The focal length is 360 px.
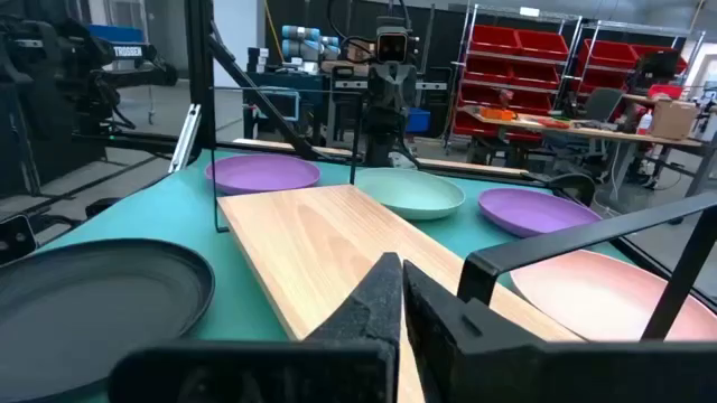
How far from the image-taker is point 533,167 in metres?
2.826

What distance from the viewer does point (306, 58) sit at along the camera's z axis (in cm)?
261.7

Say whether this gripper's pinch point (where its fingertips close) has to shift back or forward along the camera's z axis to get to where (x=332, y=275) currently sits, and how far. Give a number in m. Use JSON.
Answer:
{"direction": "forward", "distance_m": 0.212}

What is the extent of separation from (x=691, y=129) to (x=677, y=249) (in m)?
0.971

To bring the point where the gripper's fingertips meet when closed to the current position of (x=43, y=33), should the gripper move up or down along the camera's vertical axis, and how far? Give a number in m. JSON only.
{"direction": "up", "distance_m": 0.279}

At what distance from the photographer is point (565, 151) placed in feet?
11.601

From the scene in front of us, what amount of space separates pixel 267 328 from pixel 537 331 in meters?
0.217

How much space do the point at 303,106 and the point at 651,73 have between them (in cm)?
355.2

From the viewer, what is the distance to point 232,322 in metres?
0.310

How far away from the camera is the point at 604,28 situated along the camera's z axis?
13.313 feet

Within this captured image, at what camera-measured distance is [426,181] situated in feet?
2.140

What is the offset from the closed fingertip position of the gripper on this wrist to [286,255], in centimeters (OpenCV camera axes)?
(-8.1, 3.2, 23.3)

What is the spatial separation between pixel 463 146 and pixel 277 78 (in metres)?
2.622

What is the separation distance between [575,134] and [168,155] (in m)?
2.899

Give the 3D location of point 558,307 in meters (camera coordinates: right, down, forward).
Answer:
(0.203, 0.107, 0.369)

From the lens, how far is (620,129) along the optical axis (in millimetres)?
2982

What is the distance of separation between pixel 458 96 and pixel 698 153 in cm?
218.2

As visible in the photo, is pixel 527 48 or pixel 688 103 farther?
pixel 527 48

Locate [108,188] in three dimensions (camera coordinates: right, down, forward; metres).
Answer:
(-1.820, -0.101, 2.584)

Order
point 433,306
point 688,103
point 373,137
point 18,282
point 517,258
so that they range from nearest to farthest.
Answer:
1. point 433,306
2. point 517,258
3. point 18,282
4. point 373,137
5. point 688,103

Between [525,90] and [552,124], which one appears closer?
[552,124]

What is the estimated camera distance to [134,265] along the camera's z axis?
1.170 ft

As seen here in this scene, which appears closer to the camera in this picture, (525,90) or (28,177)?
(28,177)

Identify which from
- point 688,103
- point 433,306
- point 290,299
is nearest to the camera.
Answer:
point 433,306

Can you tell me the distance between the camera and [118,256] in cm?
36.1

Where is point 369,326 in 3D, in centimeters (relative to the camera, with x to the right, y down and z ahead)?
(0.1, 2.1, 6.3)

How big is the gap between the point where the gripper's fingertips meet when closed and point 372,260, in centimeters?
24.4
